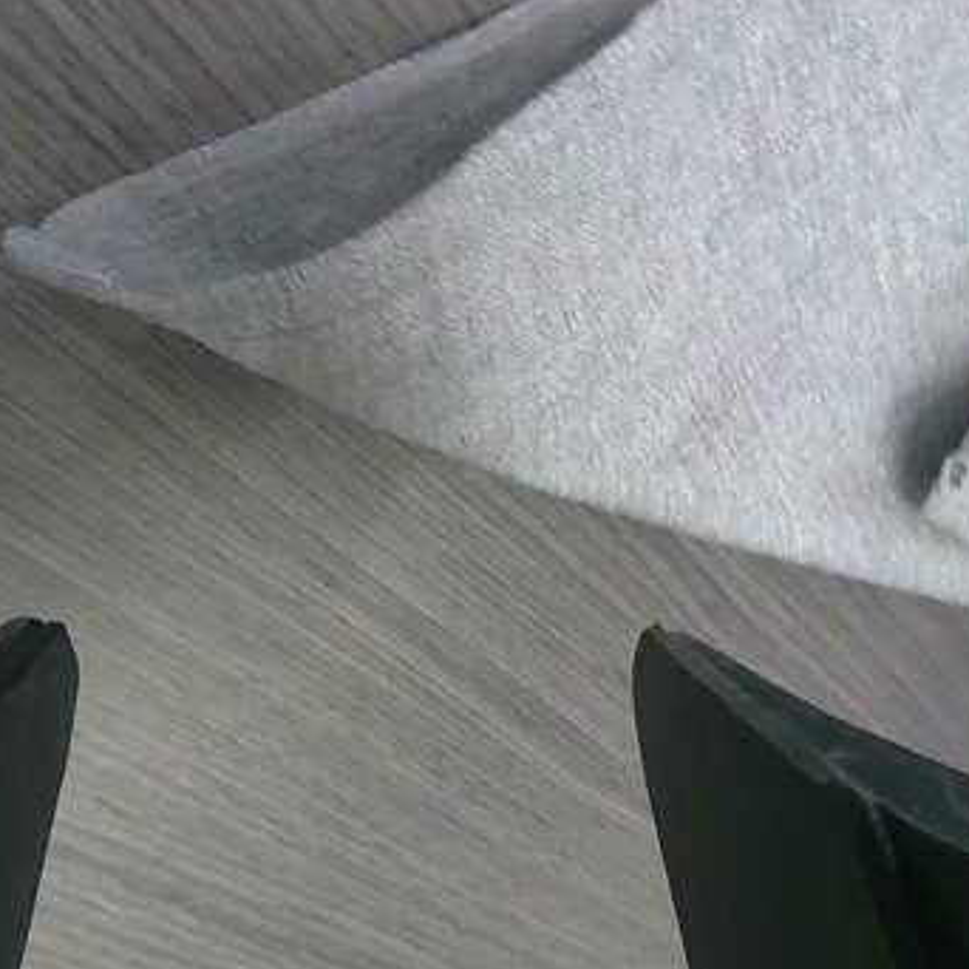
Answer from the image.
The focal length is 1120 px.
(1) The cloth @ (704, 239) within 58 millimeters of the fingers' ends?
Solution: nope
